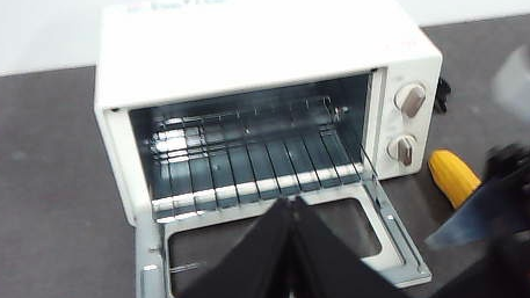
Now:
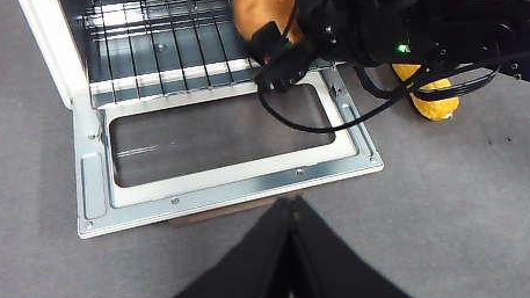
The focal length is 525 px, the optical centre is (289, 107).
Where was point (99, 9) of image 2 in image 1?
[163, 135]
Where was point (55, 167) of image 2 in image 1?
[116, 282]
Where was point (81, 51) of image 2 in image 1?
[147, 172]
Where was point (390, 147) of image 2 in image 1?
[437, 262]
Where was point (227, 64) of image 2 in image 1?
[276, 180]
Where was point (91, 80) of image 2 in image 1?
[153, 198]
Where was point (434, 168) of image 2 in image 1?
hidden
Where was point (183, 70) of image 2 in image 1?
[236, 186]
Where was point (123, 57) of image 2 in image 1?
[183, 177]
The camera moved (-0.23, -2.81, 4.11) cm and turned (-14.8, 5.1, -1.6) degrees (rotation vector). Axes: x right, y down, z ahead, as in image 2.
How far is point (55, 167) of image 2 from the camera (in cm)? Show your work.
In image 1: (116, 282)
Lens distortion: small
Without the rotation = (116, 282) rotated by (14.8, -5.1, 1.6) degrees = (69, 138)
Shift in y = 138 - 167 = -29 px
Pixels from centre = 138 - 107 = 31 px
Depth = (focal length · move down - pixels from centre · move ahead) / shift = (525 · (-2.81) - 31 · 4.11) / (-29) = (-1475.25 - 127.41) / (-29) = -1602.66 / (-29) = 55.3 cm
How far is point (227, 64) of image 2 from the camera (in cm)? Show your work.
In image 1: (276, 180)
Lens distortion: small
Without the rotation = (276, 180) rotated by (14.8, -5.1, 1.6) degrees = (229, 43)
Shift in y = 43 - 64 = -21 px
Pixels from centre = 43 - 107 = -64 px
Depth = (focal length · move down - pixels from centre · move ahead) / shift = (525 · (-2.81) - (-64) · 4.11) / (-21) = (-1475.25 - (-263.04)) / (-21) = -1212.21 / (-21) = 57.7 cm
